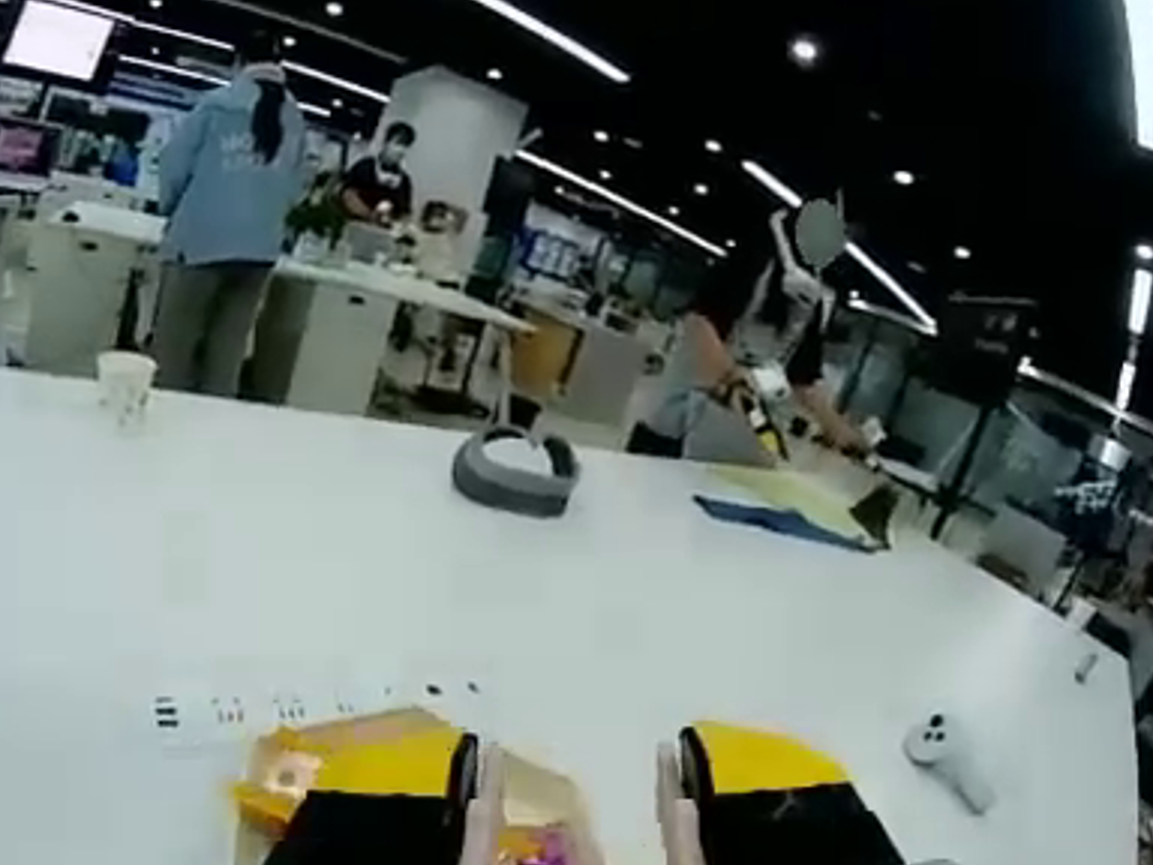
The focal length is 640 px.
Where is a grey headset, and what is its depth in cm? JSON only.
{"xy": [523, 491], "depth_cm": 82.3}
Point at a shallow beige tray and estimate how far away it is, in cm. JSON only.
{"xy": [541, 797], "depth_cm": 34.1}
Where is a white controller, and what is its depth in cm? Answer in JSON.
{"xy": [938, 743], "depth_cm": 50.8}
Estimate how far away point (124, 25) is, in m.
1.690
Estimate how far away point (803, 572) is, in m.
0.987
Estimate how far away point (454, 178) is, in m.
5.128
